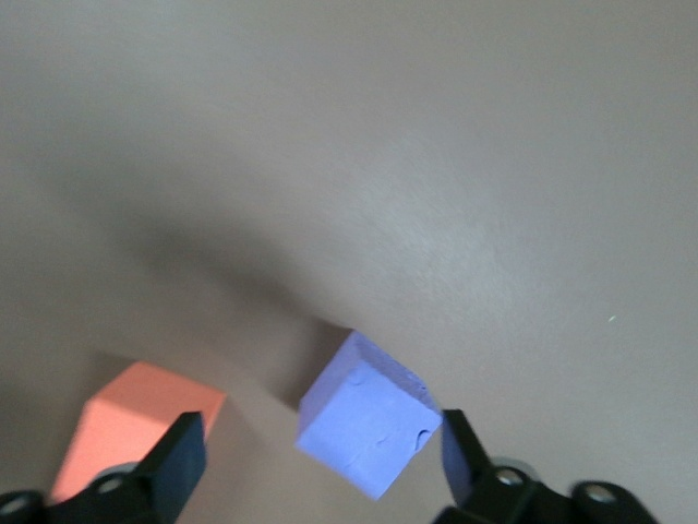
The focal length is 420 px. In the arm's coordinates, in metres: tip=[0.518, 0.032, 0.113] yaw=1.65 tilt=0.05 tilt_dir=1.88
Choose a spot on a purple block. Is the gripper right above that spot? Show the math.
Purple block: pixel (369, 414)
Spot straight below the gripper: (324, 336)
Error right in the picture ~ 0.023 m
Error up in the picture ~ -0.026 m
Picture right, in the arm's axes = (cos(yaw), sin(yaw)) = (cos(1.65), sin(1.65)) = (-0.079, 0.997)
Picture up, in the arm's axes = (-sin(yaw), cos(yaw)) = (-0.997, -0.079)
Move = error right * picture right + error up * picture up = 0.023 * (-0.079, 0.997) + (-0.026) * (-0.997, -0.079) = (0.024, 0.025) m
New position = tip + move = (0.518, 0.032) + (0.024, 0.025) = (0.542, 0.057) m
Distance to move = sqrt(0.024**2 + 0.025**2) = 0.035 m
Lined up (within 0.02 m)? 0.035 >= 0.02, so no
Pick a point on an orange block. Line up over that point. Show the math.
Orange block: pixel (127, 417)
Spot straight below the gripper: (324, 336)
Error right in the picture ~ -0.102 m
Error up in the picture ~ -0.024 m
Picture right, in the arm's axes = (cos(yaw), sin(yaw)) = (cos(1.65), sin(1.65)) = (-0.079, 0.997)
Picture up, in the arm's axes = (-sin(yaw), cos(yaw)) = (-0.997, -0.079)
Move = error right * picture right + error up * picture up = -0.102 * (-0.079, 0.997) + (-0.024) * (-0.997, -0.079) = (0.032, -0.100) m
New position = tip + move = (0.518, 0.032) + (0.032, -0.100) = (0.550, -0.068) m
Distance to move = sqrt(0.032**2 + (-0.100)**2) = 0.105 m
Already lined up (within 0.02 m)? 0.105 >= 0.02, so no
